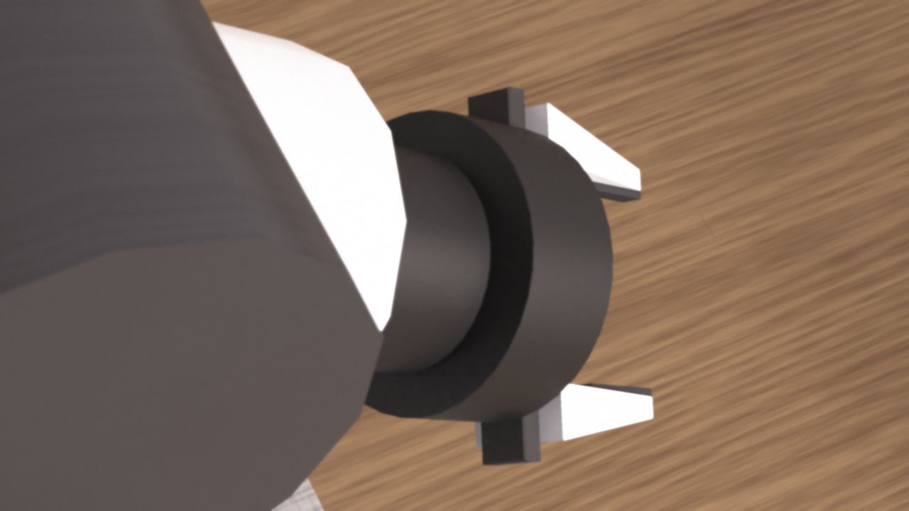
<question>Say whether the surface at (324, 186) is located less than 0.19 m from the camera that shot this.
(A) Yes
(B) No</question>
<answer>B</answer>
<question>How much more depth does the surface at (711, 323) have than the surface at (60, 5)?
(A) 1.59 m
(B) 1.09 m
(C) 3.39 m
(D) 2.32 m</question>
<answer>A</answer>
<question>Which sits closer to the camera, the surface at (297, 150) or the surface at (485, 28), in this frame?
(A) the surface at (297, 150)
(B) the surface at (485, 28)</question>
<answer>A</answer>
<question>Tell me the depth offset from the surface at (237, 398) to the surface at (711, 51).
(A) 0.53 m
(B) 1.18 m
(C) 0.79 m
(D) 1.77 m</question>
<answer>D</answer>
